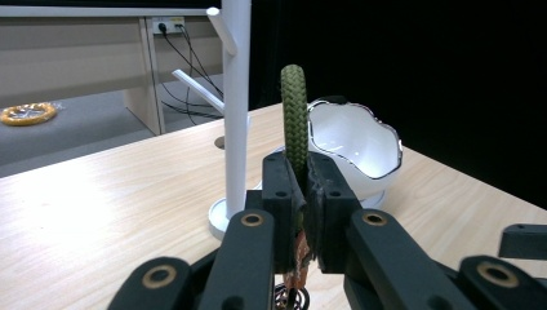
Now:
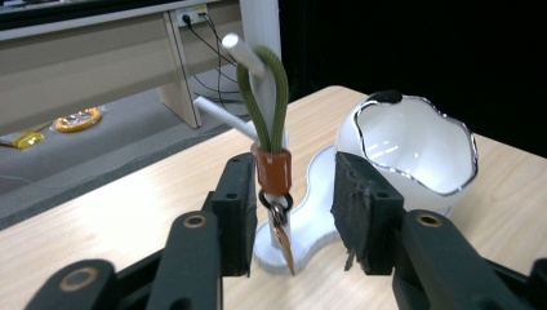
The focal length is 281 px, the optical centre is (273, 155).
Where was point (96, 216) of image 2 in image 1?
[53, 186]
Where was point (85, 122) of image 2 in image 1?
[36, 117]
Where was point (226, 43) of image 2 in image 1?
[209, 13]
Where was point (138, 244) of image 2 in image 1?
[97, 212]
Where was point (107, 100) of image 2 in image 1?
[65, 95]
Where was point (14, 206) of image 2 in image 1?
out of view
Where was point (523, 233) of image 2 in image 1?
[434, 221]
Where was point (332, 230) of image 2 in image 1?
hidden
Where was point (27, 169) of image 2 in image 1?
out of view
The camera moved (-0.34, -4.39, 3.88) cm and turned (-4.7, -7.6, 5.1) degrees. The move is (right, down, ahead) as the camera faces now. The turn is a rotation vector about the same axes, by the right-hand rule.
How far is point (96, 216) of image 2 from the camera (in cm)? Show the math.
In image 1: (53, 186)
Lens distortion: small
With the camera's turn undone = (53, 186) rotated by (4.7, 7.6, -5.1) degrees = (111, 177)
Parallax in y = 177 - 216 = -39 px
Pixels from centre = 177 - 155 = 22 px
Depth = (focal length · move down - pixels from centre · move ahead) / parallax = (281 · (-4.39) - 22 · 3.88) / (-39) = (-1233.59 - 85.36) / (-39) = -1318.95 / (-39) = 33.8 cm
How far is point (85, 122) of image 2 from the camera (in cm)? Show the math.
In image 1: (36, 117)
Lens distortion: small
With the camera's turn undone = (36, 117) rotated by (4.7, 7.6, -5.1) degrees = (88, 116)
Parallax in y = 116 - 122 = -6 px, too small to triangulate
Depth ≈ 189.5 cm
